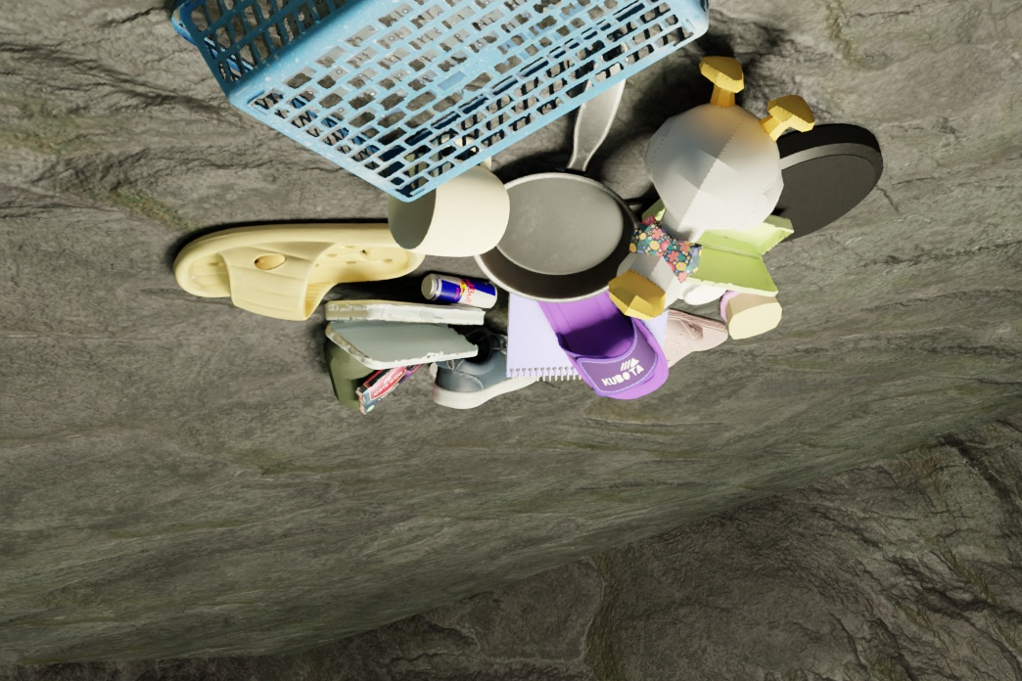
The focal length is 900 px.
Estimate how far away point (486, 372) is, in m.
1.207
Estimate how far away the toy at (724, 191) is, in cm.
91.2
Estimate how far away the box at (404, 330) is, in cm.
108.2
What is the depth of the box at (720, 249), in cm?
106.7
